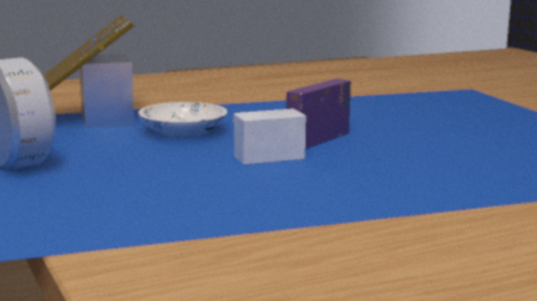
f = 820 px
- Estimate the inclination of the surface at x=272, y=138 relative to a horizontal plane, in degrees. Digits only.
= 90
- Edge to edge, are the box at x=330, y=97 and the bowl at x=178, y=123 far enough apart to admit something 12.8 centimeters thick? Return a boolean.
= False
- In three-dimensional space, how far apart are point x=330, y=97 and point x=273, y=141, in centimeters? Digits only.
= 8.8
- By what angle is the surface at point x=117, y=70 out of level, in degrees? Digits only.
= 89
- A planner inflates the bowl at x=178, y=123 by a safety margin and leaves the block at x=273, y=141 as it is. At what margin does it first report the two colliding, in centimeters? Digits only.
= 5.3
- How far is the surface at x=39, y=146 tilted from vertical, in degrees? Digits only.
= 26
